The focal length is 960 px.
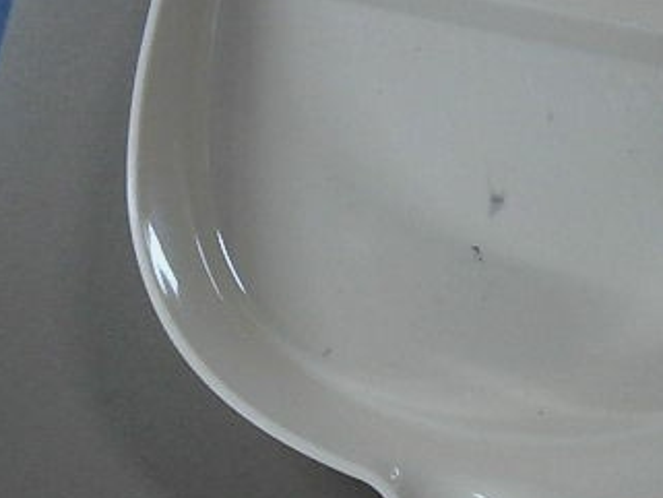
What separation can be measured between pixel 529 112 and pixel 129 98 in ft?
0.417

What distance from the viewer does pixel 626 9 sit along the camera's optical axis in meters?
0.304

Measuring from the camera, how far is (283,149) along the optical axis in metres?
0.305

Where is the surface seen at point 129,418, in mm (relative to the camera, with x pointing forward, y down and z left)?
(301, 53, 63)

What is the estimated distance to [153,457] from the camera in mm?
299

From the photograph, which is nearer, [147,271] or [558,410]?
[147,271]

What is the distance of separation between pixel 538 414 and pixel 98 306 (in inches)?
5.55

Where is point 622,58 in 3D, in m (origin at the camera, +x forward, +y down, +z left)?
(0.302, -0.060, -0.092)

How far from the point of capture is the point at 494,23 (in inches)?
12.05

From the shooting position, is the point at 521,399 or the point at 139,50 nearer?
the point at 521,399

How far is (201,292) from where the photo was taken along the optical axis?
288 mm

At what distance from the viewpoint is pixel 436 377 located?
0.294 m

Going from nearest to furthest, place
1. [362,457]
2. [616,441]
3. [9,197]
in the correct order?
[362,457] < [616,441] < [9,197]

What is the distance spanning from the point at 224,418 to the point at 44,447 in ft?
0.185

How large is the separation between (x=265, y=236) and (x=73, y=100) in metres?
0.076

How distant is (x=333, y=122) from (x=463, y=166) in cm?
4.3

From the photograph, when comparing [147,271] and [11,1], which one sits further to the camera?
[11,1]

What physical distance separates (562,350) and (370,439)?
0.226 feet

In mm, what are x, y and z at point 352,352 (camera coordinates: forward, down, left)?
(296, 32, -6)

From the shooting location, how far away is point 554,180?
0.299m

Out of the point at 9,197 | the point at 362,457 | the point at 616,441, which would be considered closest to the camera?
the point at 362,457

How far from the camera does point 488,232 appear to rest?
0.980 feet

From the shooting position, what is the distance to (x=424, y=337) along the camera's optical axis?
296mm
